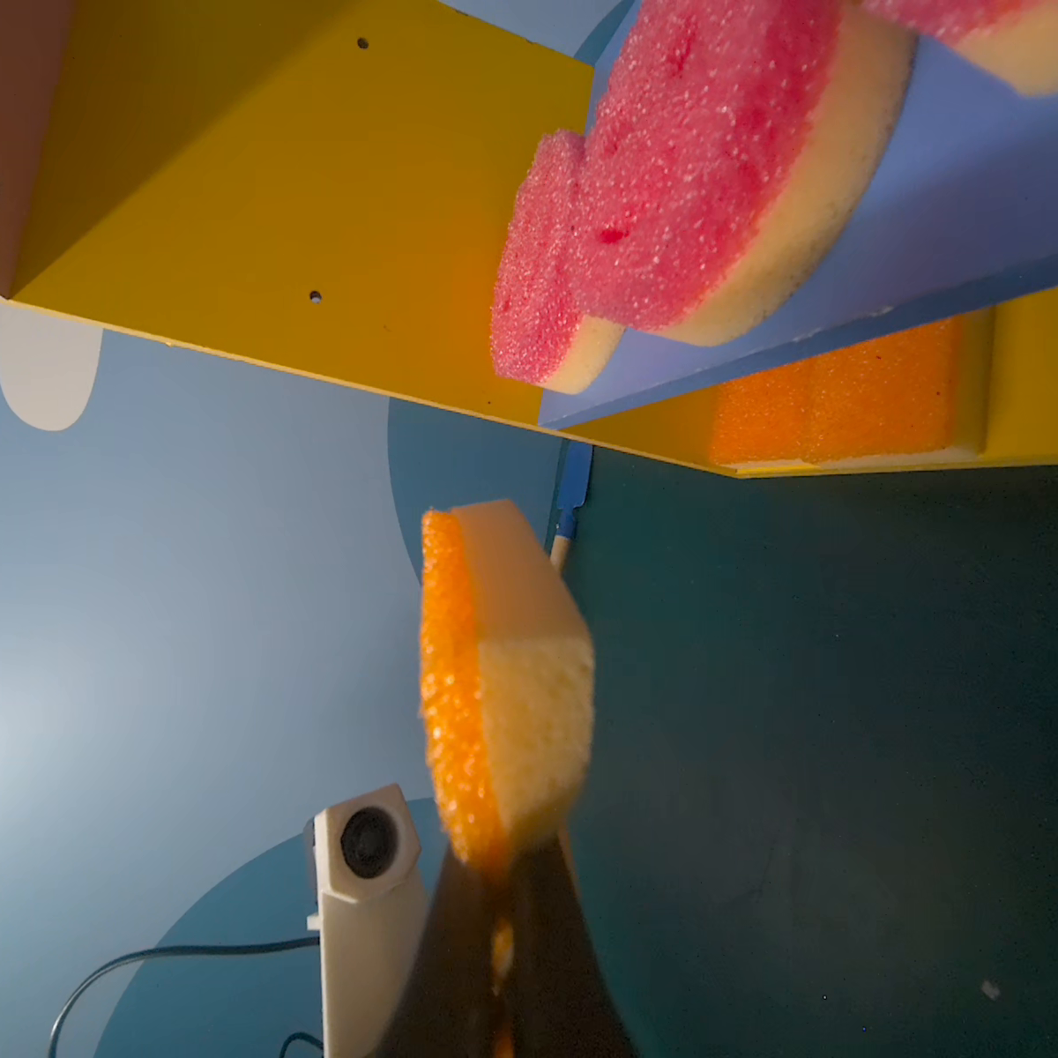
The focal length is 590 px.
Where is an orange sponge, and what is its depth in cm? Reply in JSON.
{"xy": [883, 402], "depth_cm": 25.0}
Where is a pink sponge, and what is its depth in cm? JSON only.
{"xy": [755, 93], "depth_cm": 12.4}
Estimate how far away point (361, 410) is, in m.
0.693
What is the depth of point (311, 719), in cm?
69.8
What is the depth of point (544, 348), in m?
0.250
